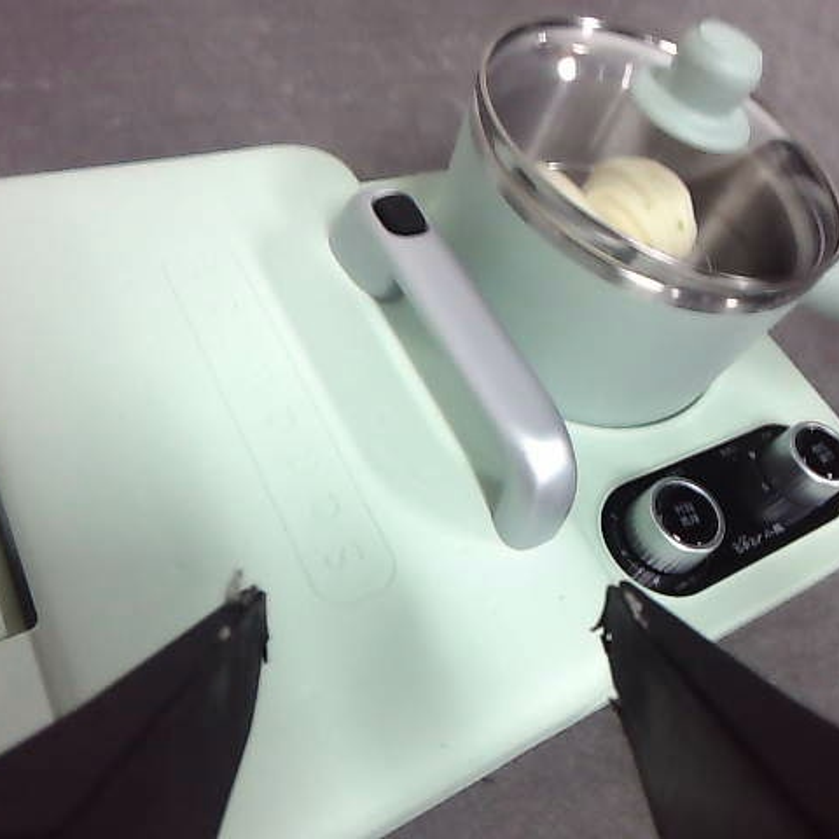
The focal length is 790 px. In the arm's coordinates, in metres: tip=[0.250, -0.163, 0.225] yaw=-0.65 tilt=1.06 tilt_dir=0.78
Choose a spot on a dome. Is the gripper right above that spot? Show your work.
Dome: pixel (581, 109)
Where the gripper would land: (340, 801)
Offset right in the image ≈ 0.082 m
Offset up in the image ≈ 0.286 m
Image right, in the arm's axes = (cos(yaw), sin(yaw)) = (cos(-0.65), sin(-0.65)) = (0.796, -0.605)
Image up, in the arm's axes = (-sin(yaw), cos(yaw)) = (0.605, 0.796)
Move = offset right · image right + offset up · image up = 0.082 · (0.796, -0.605) + 0.286 · (0.605, 0.796) = (0.238, 0.178) m
Target = tip + move = (0.250, -0.163) + (0.238, 0.178) = (0.488, 0.015) m
Distance to move = √(0.238² + 0.178²) = 0.297 m
Lined up (within 0.02 m)? 0.297 ≥ 0.02, so no
